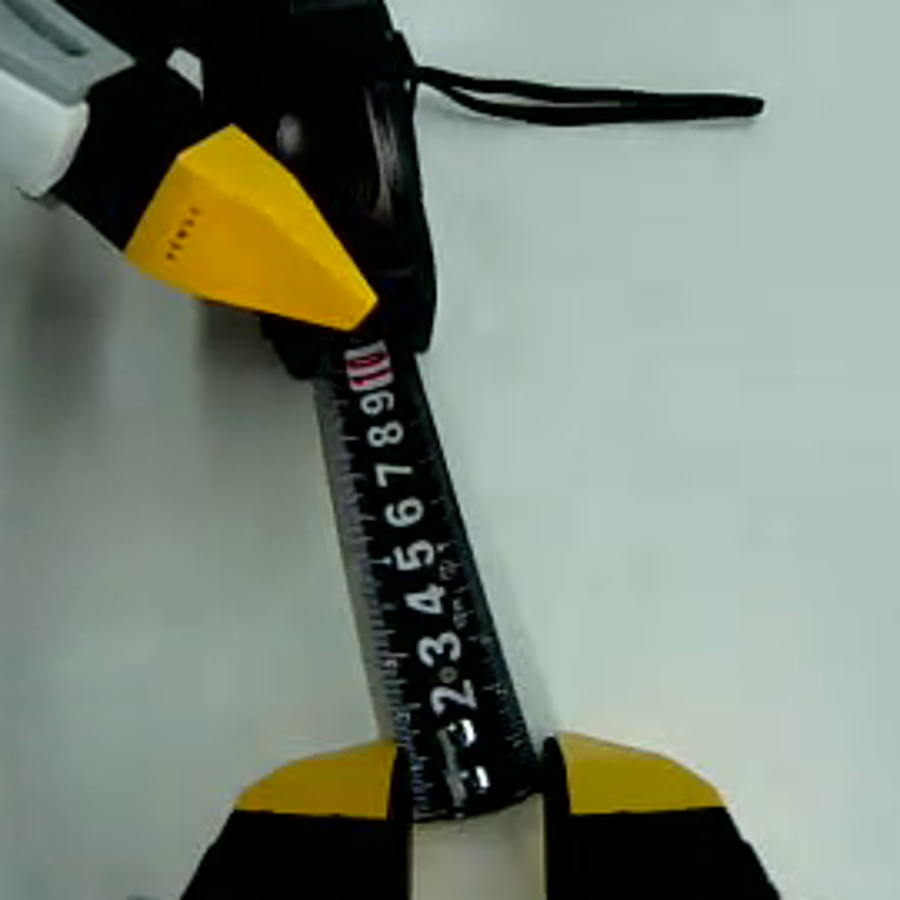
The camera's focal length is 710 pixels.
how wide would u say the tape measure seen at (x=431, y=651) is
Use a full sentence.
The width across the tape measure seen at (x=431, y=651) works out to 2.4 centimetres.
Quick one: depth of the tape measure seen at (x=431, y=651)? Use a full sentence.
The scene depth at the tape measure seen at (x=431, y=651) is 12.1 centimetres.
